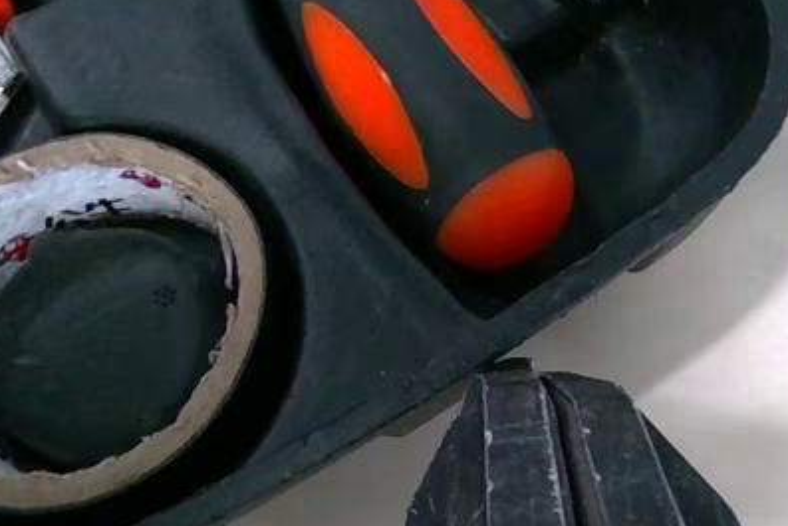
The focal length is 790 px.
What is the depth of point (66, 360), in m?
0.126
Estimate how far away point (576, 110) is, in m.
0.143
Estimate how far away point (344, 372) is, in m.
0.116
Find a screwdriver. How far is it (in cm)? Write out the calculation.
Position in the image: (439, 112)
Edge pixels: (327, 105), (477, 16)
Apparent span = √((477 − 327)² + (105 − 16)²) = 174 px
Physical span ≈ 2.9 cm
Distance = focal length × physical span / apparent span = 790 × 2.9 / 174 = 13.2 cm
